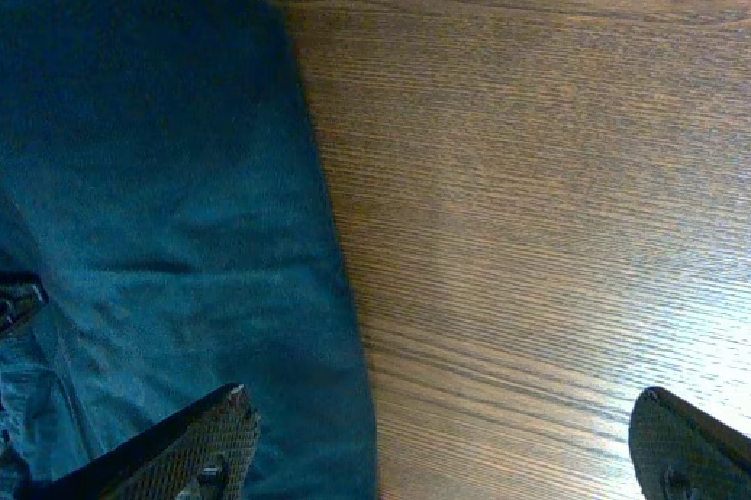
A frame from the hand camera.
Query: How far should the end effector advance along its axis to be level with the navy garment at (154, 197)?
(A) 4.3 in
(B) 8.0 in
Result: (A)
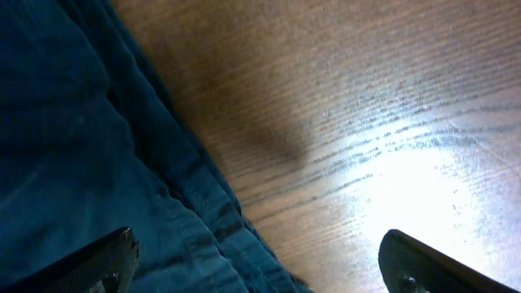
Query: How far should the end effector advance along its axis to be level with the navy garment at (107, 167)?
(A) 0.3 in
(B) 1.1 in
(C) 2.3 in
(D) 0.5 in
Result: (B)
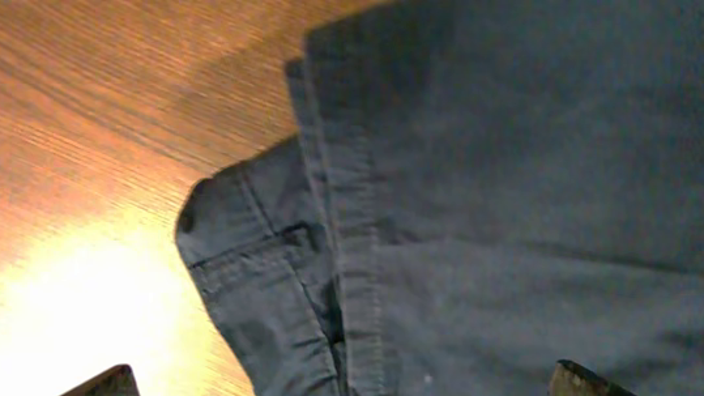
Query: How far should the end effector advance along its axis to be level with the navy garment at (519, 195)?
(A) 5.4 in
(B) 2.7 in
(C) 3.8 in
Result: (C)
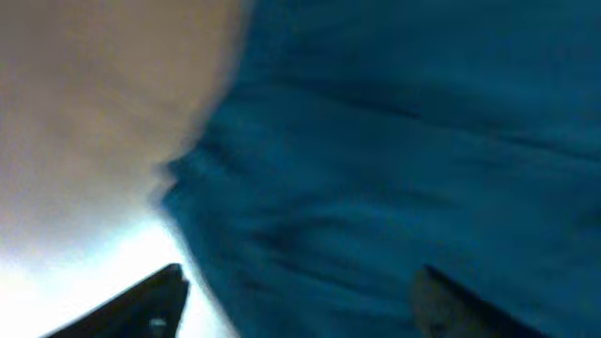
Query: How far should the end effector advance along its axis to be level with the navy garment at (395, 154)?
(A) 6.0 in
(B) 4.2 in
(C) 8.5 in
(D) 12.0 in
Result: (B)
